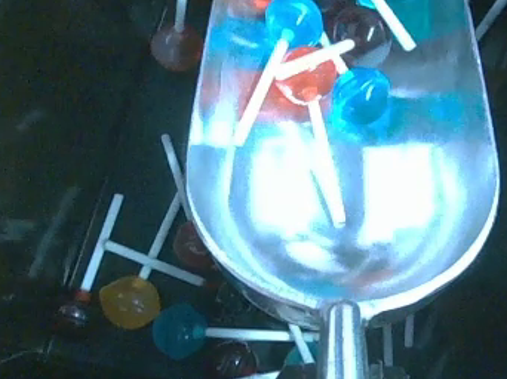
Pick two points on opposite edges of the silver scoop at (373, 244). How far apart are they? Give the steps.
Real size: about 5.0 cm
Opposite edges: (209, 248), (482, 242)
Apparent size = sqrt((482 - 209)^2 + (248 - 242)^2) = 273 px
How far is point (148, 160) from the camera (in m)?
0.17
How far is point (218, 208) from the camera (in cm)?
11.1
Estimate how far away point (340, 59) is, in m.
0.14
